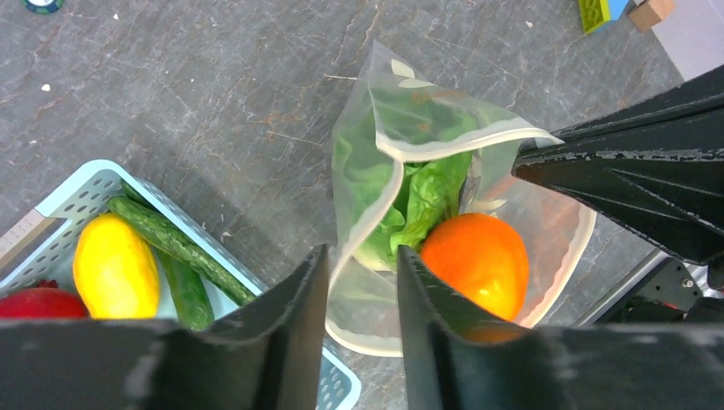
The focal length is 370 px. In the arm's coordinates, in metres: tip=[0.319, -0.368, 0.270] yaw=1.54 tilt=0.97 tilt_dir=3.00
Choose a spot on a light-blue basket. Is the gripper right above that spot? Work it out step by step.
Light-blue basket: pixel (73, 204)
Spot straight below the gripper: (329, 241)
Gap right in the image: about -0.211 m
Gap up in the image: about 0.032 m
Image right, in the arm's axes = (cos(yaw), sin(yaw)) = (cos(1.54), sin(1.54)) = (0.031, 1.000)
Image up, in the arm's axes = (-sin(yaw), cos(yaw)) = (-1.000, 0.031)
Move = gap right * image right + gap up * image up = -0.211 * (0.031, 1.000) + 0.032 * (-1.000, 0.031) = (-0.039, -0.210) m
Target = tip + move = (0.319, -0.368) + (-0.039, -0.210) = (0.280, -0.578) m
Distance to move = sqrt((-0.039)^2 + (-0.210)^2) = 0.214 m
Lined up (within 0.02 m)? 0.214 >= 0.02, so no
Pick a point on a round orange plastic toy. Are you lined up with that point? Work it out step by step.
Round orange plastic toy: pixel (474, 255)
Spot straight below the gripper: (329, 241)
Gap right in the image: about 0.075 m
Gap up in the image: about -0.007 m
Image right, in the arm's axes = (cos(yaw), sin(yaw)) = (cos(1.54), sin(1.54)) = (0.031, 1.000)
Image up, in the arm's axes = (-sin(yaw), cos(yaw)) = (-1.000, 0.031)
Move = gap right * image right + gap up * image up = 0.075 * (0.031, 1.000) + (-0.007) * (-1.000, 0.031) = (0.009, 0.075) m
Target = tip + move = (0.319, -0.368) + (0.009, 0.075) = (0.328, -0.293) m
Distance to move = sqrt(0.009^2 + 0.075^2) = 0.076 m
Lined up (within 0.02 m)? 0.076 >= 0.02, so no
